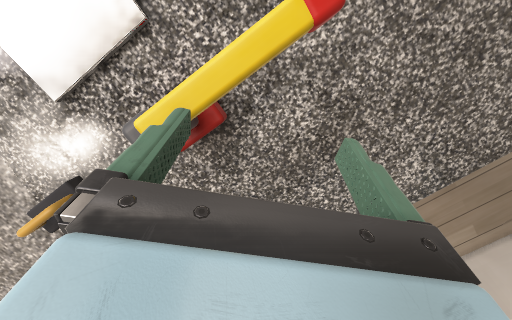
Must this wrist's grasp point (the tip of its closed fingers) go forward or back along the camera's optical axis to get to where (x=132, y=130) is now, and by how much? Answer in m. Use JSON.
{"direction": "forward", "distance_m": 0.050}

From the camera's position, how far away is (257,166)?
15.99 inches

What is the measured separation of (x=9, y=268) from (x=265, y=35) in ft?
2.482

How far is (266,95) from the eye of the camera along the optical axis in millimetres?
363

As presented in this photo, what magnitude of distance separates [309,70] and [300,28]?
0.191 m

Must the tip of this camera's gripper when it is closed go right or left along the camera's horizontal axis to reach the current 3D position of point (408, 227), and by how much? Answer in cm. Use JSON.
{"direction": "right", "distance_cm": 4.3}

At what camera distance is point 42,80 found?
0.343 metres

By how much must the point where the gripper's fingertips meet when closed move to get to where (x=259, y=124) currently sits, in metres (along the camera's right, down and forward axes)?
(-0.002, -0.047, 0.228)

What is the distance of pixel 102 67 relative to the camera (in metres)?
0.348

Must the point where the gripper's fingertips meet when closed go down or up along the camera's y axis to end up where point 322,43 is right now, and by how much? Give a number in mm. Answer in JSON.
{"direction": "up", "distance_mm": 172}

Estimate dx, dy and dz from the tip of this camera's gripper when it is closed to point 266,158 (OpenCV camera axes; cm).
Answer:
(1.2, 1.5, 24.9)

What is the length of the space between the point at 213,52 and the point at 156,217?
1.139ft

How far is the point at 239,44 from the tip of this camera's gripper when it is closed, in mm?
86

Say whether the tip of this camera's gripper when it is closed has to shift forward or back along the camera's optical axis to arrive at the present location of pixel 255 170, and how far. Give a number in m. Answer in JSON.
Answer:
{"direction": "forward", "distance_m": 0.257}

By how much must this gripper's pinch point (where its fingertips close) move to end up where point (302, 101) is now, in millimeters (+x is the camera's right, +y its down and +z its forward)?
(74, -86, 215)

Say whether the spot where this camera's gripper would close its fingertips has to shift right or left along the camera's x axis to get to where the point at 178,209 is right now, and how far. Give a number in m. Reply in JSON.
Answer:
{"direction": "left", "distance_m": 0.030}

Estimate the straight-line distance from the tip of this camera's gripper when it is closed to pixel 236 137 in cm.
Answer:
24.1

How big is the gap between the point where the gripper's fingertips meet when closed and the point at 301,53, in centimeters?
25.7

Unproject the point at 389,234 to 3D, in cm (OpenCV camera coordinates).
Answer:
(4.2, 2.4, 6.5)

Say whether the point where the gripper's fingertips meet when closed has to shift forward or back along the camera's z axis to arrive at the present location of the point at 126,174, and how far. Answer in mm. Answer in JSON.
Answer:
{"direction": "back", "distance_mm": 72}
